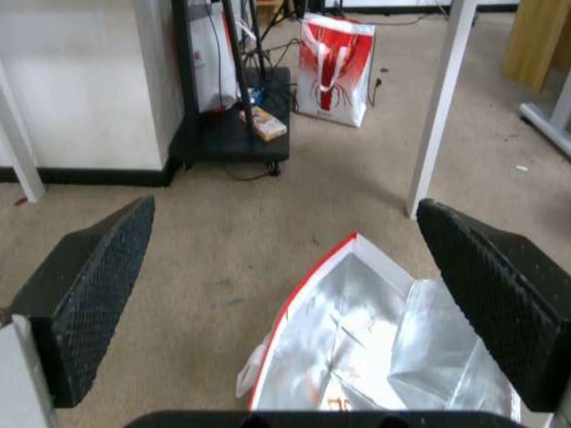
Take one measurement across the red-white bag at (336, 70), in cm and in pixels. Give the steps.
Actual size ≈ 27.3 cm
Endpoints: (299, 66), (369, 74)
Apparent size = √((369 − 299)² + (74 − 66)²) = 70 px
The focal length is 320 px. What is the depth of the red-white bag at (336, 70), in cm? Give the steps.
Distance from the camera = focal length × actual size / apparent size = 320 × 27.3 / 70 = 124.8 cm
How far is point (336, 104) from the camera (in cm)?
129.8
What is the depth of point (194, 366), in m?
0.643
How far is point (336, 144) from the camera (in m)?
1.225
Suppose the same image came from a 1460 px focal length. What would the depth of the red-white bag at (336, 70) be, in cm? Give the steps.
Distance from the camera = focal length × actual size / apparent size = 1460 × 27.3 / 70 = 569.4 cm
